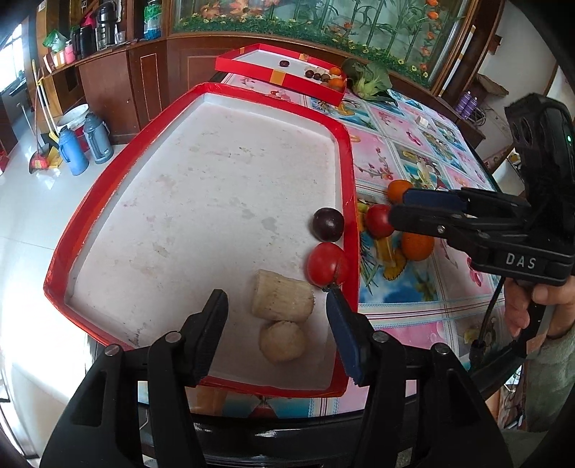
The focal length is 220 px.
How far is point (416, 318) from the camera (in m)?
0.165
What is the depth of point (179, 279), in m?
0.137
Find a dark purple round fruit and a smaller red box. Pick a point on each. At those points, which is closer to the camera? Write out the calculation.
Dark purple round fruit: pixel (328, 223), depth: about 17.3 cm
Smaller red box: pixel (276, 77), depth: about 33.4 cm
Comparison: 17.3 < 33.4
Answer: dark purple round fruit
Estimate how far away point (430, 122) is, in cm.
49.1
